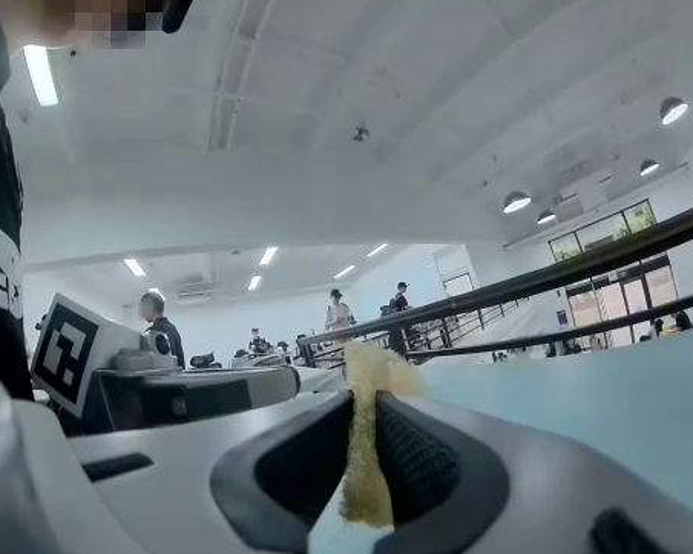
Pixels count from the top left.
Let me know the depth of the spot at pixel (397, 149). 367.0 centimetres
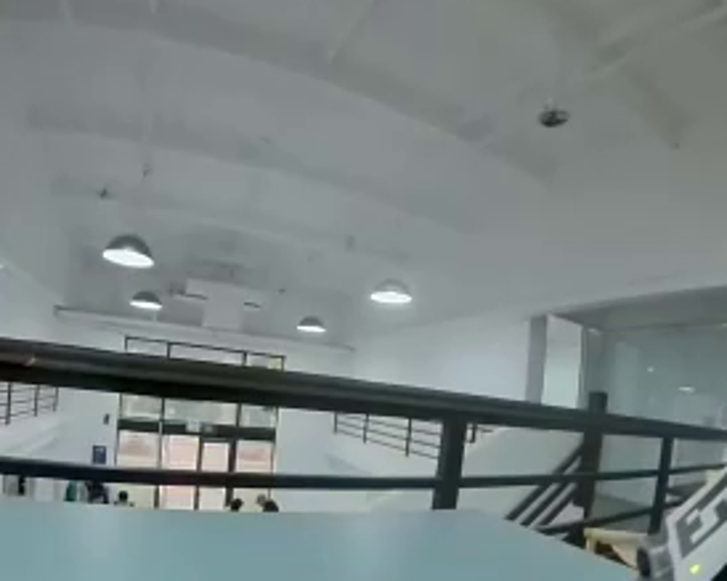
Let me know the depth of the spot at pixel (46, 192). 456.1 centimetres
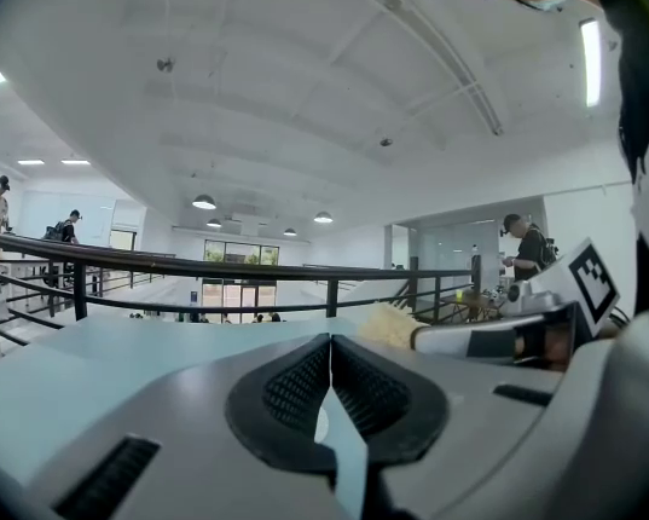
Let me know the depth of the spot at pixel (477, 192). 262.2 centimetres
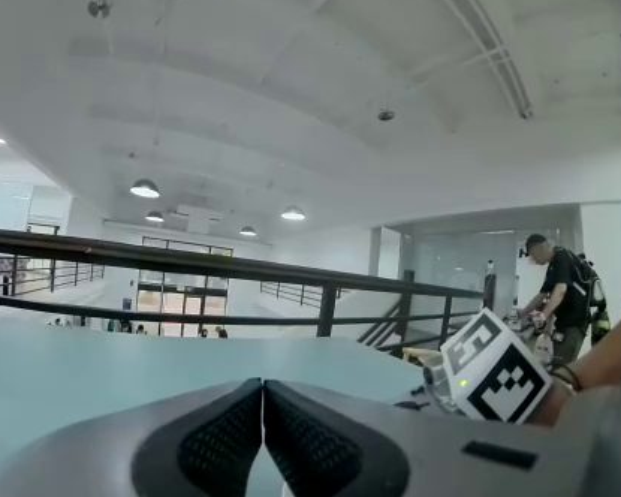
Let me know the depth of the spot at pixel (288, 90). 316.3 centimetres
